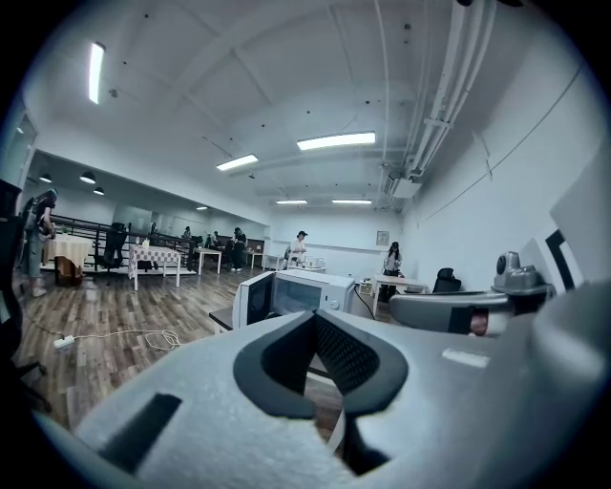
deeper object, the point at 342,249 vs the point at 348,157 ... The point at 342,249
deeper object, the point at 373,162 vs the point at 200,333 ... The point at 373,162
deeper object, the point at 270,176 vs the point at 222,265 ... The point at 222,265
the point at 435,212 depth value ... 2.29 metres
